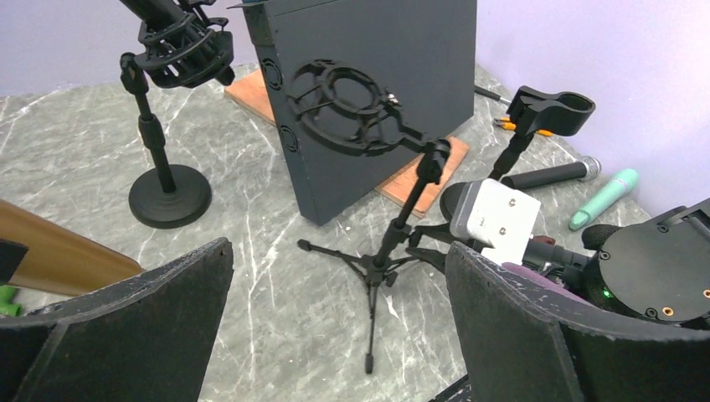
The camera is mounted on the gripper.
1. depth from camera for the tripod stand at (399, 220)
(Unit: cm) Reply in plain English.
37.3 centimetres from the camera.
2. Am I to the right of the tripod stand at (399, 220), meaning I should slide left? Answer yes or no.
No.
